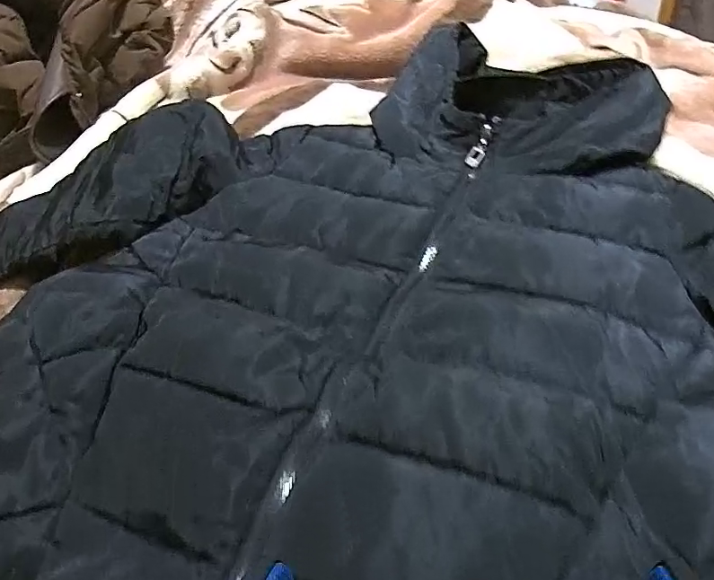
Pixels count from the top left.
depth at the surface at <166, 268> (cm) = 39.3
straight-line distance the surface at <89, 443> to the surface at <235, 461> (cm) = 9.5
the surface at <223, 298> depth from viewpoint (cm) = 36.3
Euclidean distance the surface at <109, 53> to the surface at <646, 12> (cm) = 257.4
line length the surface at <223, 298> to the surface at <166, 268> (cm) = 6.4
